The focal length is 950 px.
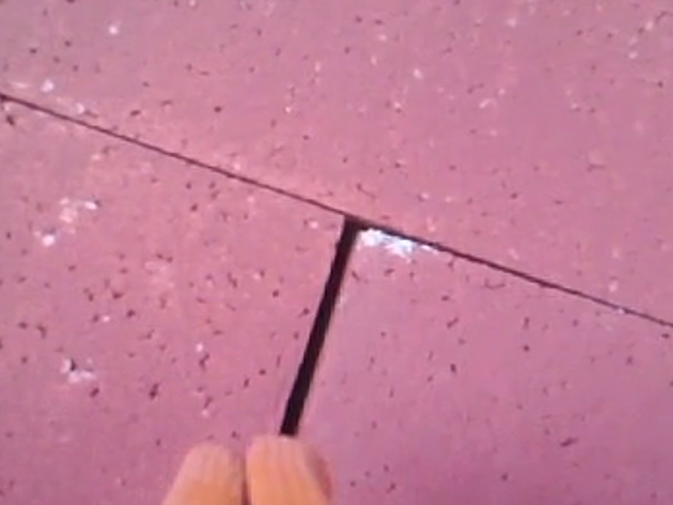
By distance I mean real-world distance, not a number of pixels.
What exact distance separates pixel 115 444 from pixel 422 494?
0.060m

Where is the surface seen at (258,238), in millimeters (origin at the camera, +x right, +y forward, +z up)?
(-15, 182, 3)

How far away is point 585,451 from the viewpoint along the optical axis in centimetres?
19.3

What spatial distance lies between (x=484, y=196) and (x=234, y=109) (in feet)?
0.172

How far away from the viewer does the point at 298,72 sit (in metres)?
0.186

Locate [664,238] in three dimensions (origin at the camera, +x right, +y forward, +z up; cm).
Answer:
(6.6, 20.1, 0.3)

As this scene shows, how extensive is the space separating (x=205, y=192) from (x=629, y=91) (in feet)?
0.293

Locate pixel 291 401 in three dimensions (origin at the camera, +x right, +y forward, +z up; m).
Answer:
(-0.009, 0.183, -0.029)

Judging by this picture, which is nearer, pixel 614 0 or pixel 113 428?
pixel 113 428

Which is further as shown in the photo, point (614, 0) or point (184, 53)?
point (614, 0)

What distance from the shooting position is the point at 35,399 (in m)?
0.171

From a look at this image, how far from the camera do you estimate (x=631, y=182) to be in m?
0.200

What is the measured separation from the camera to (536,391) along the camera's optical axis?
19.2 centimetres

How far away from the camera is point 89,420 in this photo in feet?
0.566

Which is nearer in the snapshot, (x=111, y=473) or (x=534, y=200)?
(x=111, y=473)

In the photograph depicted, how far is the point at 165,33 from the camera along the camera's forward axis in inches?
7.11

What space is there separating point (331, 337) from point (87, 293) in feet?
0.154

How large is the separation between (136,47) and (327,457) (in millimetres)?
86

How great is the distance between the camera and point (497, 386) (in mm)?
190

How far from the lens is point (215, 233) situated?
0.180 metres
